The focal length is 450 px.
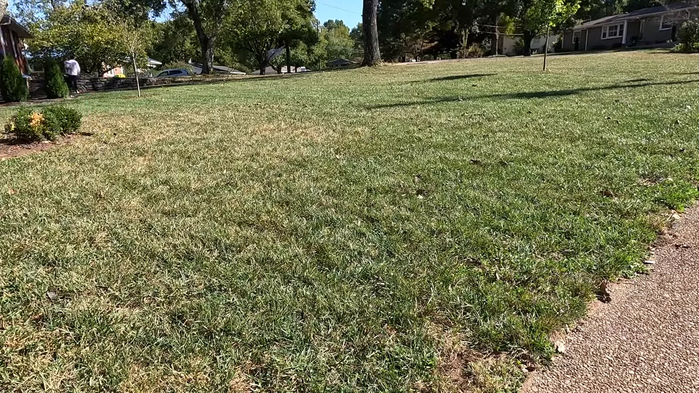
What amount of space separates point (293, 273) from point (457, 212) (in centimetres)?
147

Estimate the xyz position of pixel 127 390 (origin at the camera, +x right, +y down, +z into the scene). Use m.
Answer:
(-0.88, 0.77, 1.73)

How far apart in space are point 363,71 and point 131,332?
19.8m

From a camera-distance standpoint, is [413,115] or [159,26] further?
[159,26]

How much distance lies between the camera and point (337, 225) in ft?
10.8

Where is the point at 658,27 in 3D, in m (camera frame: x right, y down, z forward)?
(26.99, -14.81, 40.44)

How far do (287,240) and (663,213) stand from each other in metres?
2.78

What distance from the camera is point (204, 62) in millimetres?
26547

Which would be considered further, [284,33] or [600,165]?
[284,33]

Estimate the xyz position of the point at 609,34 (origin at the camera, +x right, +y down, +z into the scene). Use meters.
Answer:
(24.89, -15.52, 44.03)

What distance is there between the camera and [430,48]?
1800 inches

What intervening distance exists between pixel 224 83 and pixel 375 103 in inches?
424

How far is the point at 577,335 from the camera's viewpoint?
2124mm

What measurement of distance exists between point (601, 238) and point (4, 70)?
55.0 feet

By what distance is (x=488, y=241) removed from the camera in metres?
2.94

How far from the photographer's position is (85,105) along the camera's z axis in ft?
38.8

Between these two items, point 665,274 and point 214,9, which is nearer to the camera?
point 665,274

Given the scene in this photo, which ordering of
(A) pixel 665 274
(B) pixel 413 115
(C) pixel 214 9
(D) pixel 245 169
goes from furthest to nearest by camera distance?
1. (C) pixel 214 9
2. (B) pixel 413 115
3. (D) pixel 245 169
4. (A) pixel 665 274

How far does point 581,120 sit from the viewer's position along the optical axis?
22.1ft

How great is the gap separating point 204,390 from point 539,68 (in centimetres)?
1912

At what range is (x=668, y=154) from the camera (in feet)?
15.8

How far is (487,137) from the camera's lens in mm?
5966

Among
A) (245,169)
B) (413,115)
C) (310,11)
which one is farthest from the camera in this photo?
(310,11)
